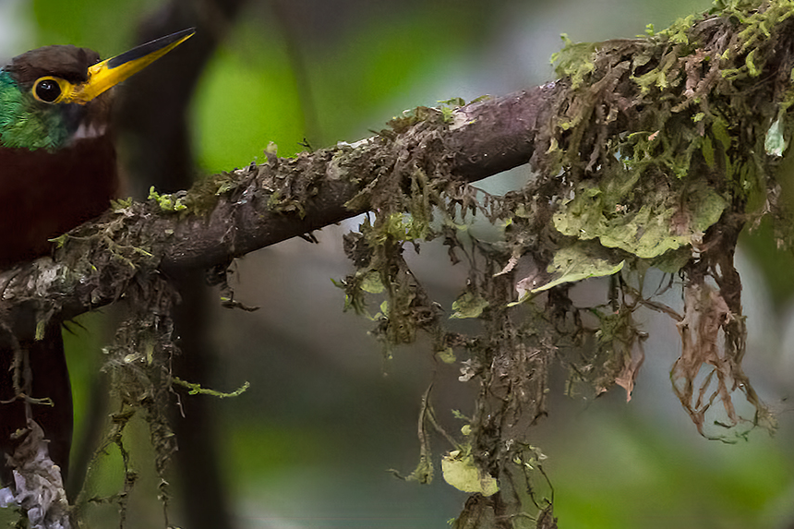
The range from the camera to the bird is 30.9cm.
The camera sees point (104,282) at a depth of 27.9cm.
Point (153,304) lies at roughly 27.8cm from the camera.
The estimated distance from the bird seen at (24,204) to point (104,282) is 5.0cm.
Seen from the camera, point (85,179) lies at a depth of 31.3cm.
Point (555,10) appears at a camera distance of 31.3cm.
